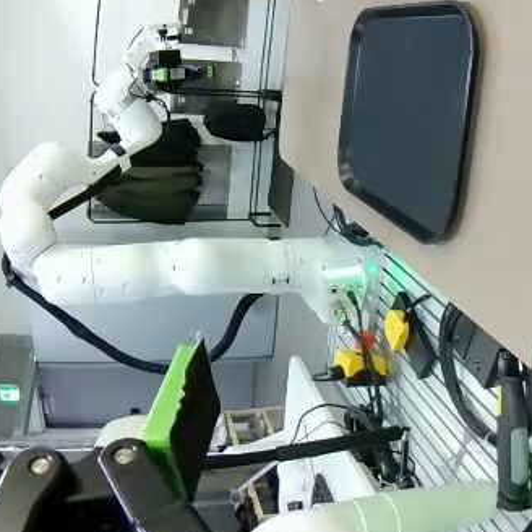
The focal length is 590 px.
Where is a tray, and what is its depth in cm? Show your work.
Position in the image: (409, 94)
Opposite edges: (395, 222), (419, 3)
Apparent span = sqrt((419 - 395)^2 + (222 - 3)^2) = 220 px
Real span ≈ 26.3 cm
Distance = focal length * real span / apparent span = 590 * 26.3 / 220 = 70.5 cm
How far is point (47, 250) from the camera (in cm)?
97.7
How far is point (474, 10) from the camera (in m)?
0.569
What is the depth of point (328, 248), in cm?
114.5
